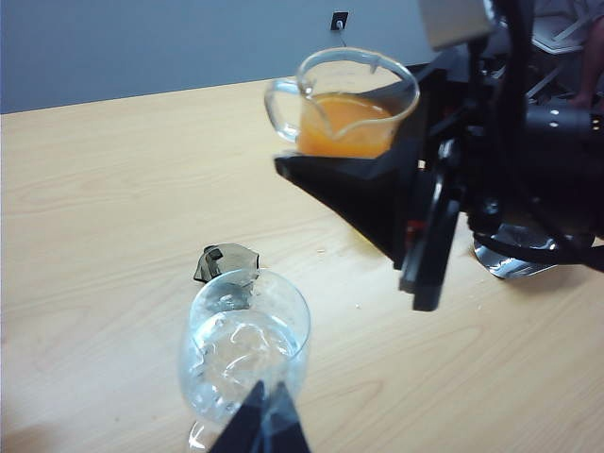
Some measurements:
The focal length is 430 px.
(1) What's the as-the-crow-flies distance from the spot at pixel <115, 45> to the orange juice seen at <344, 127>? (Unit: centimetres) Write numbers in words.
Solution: one hundred eighty-two centimetres
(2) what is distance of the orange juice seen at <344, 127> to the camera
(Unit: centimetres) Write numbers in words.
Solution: twenty-one centimetres
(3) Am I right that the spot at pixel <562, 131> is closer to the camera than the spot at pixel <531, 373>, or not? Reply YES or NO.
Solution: YES
